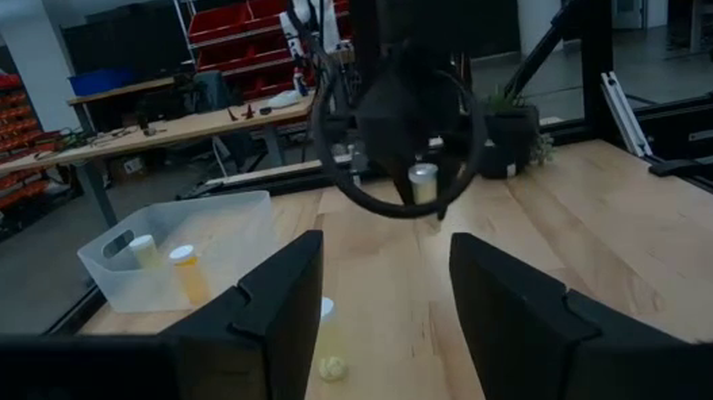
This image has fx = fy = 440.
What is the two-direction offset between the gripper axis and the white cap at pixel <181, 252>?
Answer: left: 19.8 cm; down: 17.8 cm
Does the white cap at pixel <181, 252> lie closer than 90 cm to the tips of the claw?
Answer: yep
